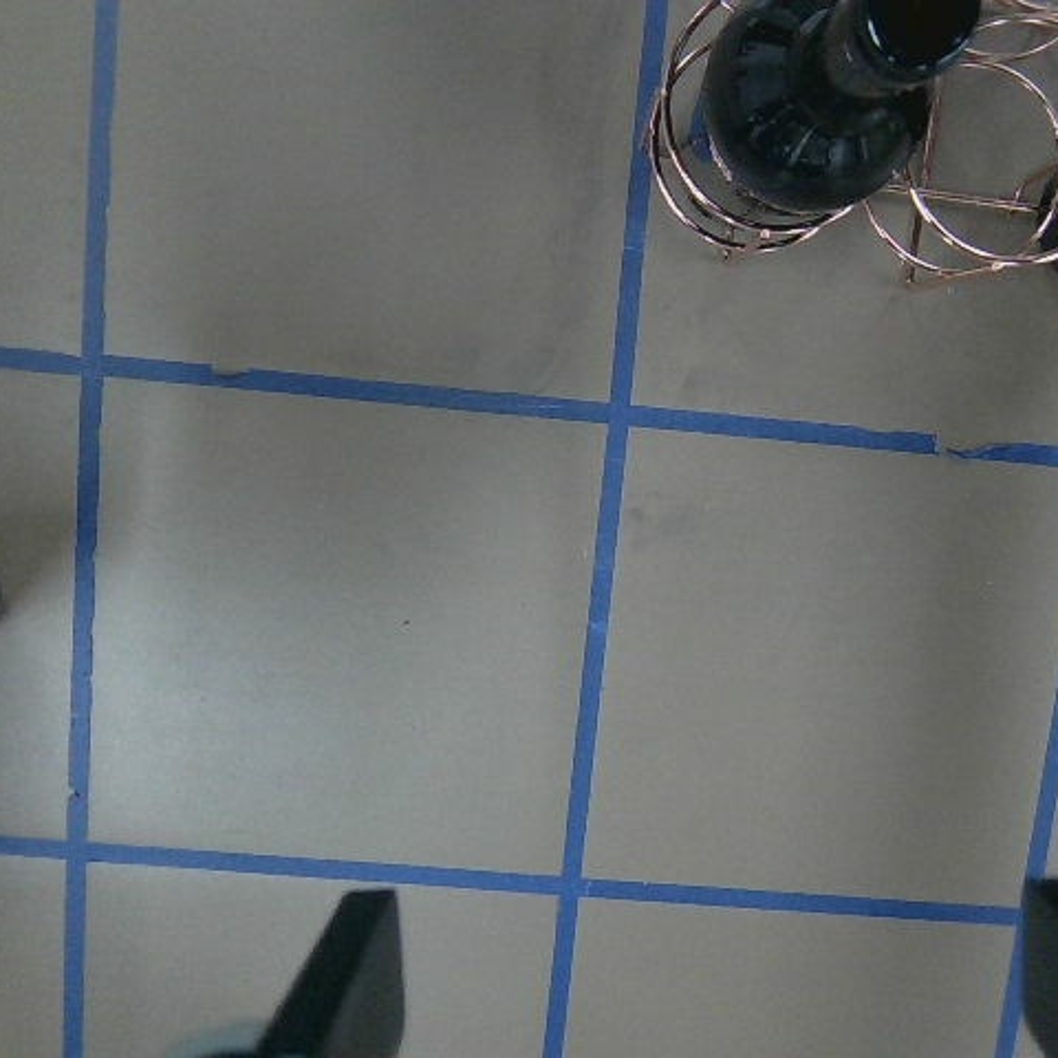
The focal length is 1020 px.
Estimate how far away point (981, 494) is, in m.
0.49
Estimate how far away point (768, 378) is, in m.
0.48
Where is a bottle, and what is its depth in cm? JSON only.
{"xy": [816, 98], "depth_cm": 27.9}
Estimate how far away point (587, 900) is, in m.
0.52
